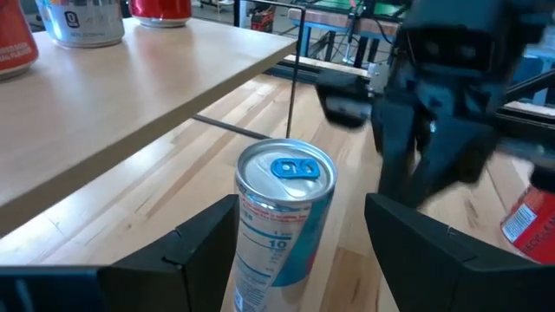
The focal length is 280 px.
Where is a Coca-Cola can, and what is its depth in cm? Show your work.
Position in the image: (159, 13)
Edges: (132, 13), (191, 13)
Apparent span = 191 - 132 = 59 px
Real span ~ 6.1 cm
Depth = focal length * real span / apparent span = 280 * 6.1 / 59 = 28.9 cm
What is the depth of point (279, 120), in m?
0.47
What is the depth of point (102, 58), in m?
0.21
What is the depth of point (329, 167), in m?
0.14
